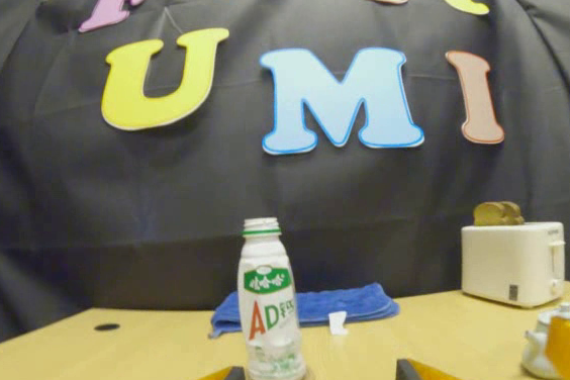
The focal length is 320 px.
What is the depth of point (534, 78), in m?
0.726
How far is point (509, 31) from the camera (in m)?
0.741
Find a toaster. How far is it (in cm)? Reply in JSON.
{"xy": [514, 255], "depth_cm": 49.4}
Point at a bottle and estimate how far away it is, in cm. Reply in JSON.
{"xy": [267, 292], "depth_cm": 33.1}
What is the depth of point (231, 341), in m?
0.511
